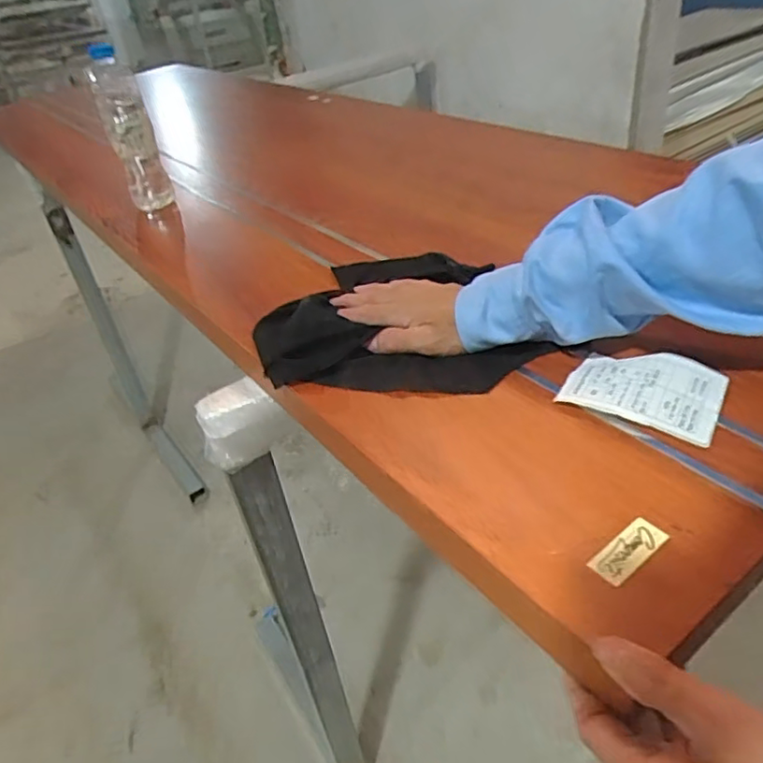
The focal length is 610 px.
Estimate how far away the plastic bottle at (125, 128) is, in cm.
86.8
